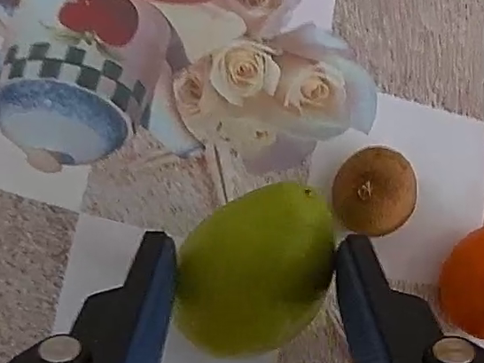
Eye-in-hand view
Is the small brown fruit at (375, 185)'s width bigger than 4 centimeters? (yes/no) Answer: No.
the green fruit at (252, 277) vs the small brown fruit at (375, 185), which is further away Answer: The small brown fruit.
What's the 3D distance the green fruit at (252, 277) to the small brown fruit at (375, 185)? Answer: 5.5 centimeters.
